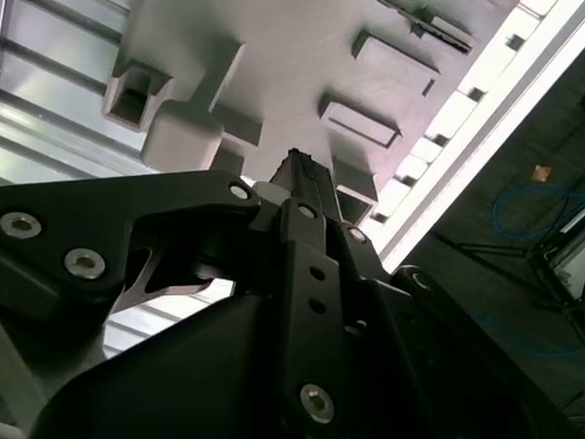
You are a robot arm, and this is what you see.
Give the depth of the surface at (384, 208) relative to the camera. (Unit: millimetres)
~375 mm.
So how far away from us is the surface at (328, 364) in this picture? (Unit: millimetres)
~75 mm.
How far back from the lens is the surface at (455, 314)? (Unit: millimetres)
~118 mm.
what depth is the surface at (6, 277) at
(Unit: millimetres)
~69 mm.
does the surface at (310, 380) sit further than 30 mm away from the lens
Yes.
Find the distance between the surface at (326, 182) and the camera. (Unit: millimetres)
~161 mm.
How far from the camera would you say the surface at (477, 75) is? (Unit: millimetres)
~313 mm.
